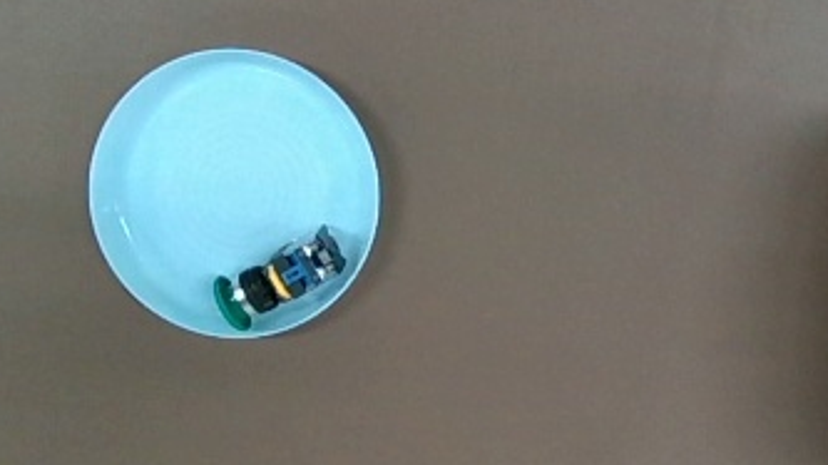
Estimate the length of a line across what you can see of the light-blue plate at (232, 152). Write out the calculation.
True span ≈ 18.4 cm
Edges: (90, 193), (379, 193)
Span in pixels = 379 - 90 = 289 px
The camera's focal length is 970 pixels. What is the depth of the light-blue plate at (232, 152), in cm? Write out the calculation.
Distance from the camera = focal length * true span / span in pixels = 970 * 18.4 / 289 = 61.8 cm
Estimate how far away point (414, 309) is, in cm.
63.1
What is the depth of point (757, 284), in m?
0.628
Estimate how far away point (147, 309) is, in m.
0.614
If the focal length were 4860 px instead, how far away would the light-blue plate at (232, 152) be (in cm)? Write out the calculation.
Distance from the camera = focal length * true span / span in pixels = 4860 * 18.4 / 289 = 309.4 cm
